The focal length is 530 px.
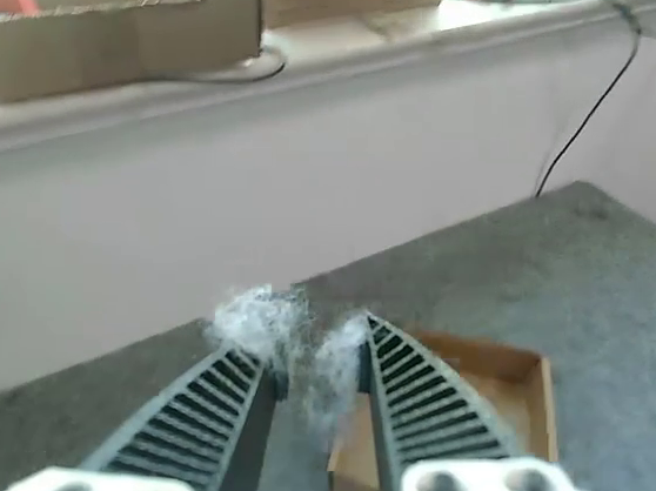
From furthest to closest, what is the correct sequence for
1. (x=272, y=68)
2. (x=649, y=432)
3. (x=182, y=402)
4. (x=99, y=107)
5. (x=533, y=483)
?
(x=649, y=432)
(x=272, y=68)
(x=99, y=107)
(x=182, y=402)
(x=533, y=483)

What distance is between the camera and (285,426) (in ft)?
1.52

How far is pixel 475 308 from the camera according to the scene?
0.58m

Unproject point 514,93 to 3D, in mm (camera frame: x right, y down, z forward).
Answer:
(209, -171, 606)

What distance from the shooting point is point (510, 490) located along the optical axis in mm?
78

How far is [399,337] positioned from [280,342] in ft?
0.09

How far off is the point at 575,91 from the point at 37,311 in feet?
2.08

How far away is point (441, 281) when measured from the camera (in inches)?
24.14

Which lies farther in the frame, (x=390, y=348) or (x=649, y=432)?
(x=649, y=432)

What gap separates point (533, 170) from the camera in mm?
706

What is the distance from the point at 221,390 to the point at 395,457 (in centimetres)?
4.0

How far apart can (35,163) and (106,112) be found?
72 millimetres

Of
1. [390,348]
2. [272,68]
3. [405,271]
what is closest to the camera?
[390,348]

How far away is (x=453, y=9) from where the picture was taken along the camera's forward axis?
1.653ft

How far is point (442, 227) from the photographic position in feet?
2.23

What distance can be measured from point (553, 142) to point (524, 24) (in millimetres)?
212

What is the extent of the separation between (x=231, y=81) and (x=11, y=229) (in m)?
0.20

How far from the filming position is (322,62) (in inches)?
16.89

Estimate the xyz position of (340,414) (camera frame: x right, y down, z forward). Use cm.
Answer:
(0.3, 4.1, 12.8)

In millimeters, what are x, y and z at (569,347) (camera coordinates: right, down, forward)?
(238, 100, 535)

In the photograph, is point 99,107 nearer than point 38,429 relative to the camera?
Yes

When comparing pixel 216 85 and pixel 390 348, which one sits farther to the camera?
pixel 216 85

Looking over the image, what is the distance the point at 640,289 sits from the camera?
60.0 centimetres
